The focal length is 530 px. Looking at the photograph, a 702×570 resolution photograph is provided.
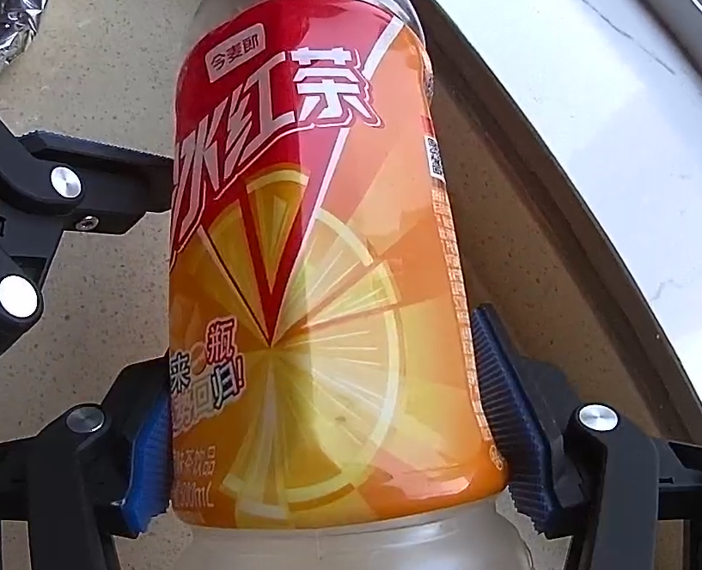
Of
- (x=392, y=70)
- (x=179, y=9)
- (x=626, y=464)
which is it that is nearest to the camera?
(x=626, y=464)

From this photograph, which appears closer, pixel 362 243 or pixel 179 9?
pixel 362 243

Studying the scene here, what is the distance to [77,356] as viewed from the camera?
0.143 m

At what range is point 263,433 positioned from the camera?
0.073 m

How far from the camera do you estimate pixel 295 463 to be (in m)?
0.070

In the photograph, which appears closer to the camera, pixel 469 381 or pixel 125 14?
pixel 469 381

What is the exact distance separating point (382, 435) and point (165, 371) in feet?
0.142

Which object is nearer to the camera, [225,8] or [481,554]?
[481,554]

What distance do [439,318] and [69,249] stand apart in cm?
12.5

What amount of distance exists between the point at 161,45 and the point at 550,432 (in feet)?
0.622

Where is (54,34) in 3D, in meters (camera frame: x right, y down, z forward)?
(-0.121, -0.096, 0.170)

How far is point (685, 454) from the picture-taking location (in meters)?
0.073

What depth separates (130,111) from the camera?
6.73 inches

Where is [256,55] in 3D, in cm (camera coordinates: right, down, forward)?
(-1.8, -4.3, 9.3)

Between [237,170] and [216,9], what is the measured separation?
4.8 cm

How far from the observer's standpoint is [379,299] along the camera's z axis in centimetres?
7.9

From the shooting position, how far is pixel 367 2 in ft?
0.326

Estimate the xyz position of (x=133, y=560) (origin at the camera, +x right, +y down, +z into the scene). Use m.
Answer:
(-0.061, 0.084, 0.130)

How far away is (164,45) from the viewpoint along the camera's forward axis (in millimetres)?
182

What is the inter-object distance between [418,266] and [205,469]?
0.046 metres

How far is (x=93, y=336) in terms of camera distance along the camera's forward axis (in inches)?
5.75

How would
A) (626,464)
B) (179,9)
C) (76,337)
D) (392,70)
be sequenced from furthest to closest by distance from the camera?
(179,9), (76,337), (392,70), (626,464)

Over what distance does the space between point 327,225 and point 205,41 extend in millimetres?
56
